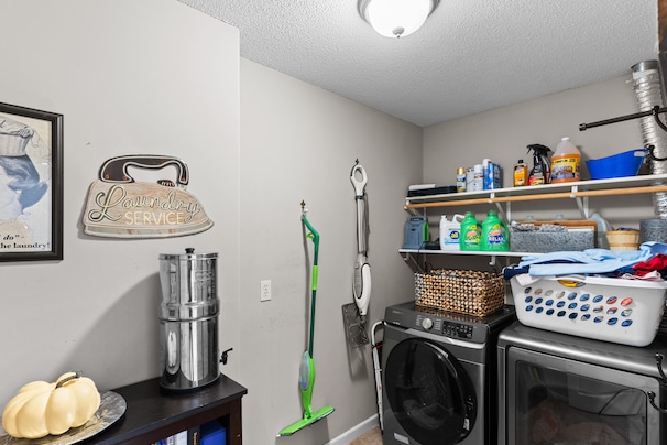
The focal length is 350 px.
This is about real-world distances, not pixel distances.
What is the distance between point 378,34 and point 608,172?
5.07 feet

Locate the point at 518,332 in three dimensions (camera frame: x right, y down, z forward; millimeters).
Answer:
(986, 584, 1854)

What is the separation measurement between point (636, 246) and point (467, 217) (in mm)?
945

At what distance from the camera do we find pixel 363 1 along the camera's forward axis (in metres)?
1.45

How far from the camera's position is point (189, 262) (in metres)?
1.20

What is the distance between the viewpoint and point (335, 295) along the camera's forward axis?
7.93ft

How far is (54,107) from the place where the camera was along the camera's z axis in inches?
46.7

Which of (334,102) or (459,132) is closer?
(334,102)

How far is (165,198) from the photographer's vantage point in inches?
55.5

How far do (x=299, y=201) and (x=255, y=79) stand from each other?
75cm

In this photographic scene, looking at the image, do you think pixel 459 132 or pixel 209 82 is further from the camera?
pixel 459 132

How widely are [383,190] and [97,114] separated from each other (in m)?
1.98

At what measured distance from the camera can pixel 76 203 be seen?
4.01ft

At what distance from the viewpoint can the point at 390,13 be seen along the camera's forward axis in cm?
144

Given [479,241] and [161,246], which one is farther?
[479,241]

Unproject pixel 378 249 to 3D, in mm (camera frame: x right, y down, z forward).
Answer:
(349, 213, 2733)

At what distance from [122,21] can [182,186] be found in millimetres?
654

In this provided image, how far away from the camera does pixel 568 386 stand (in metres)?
1.67

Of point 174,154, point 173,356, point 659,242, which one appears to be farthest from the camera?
point 659,242

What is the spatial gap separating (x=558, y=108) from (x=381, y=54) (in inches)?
54.8

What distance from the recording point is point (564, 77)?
2190 millimetres

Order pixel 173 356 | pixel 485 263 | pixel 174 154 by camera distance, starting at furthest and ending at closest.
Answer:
1. pixel 485 263
2. pixel 174 154
3. pixel 173 356

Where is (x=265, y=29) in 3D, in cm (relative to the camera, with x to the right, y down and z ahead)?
(-33, -93, 168)
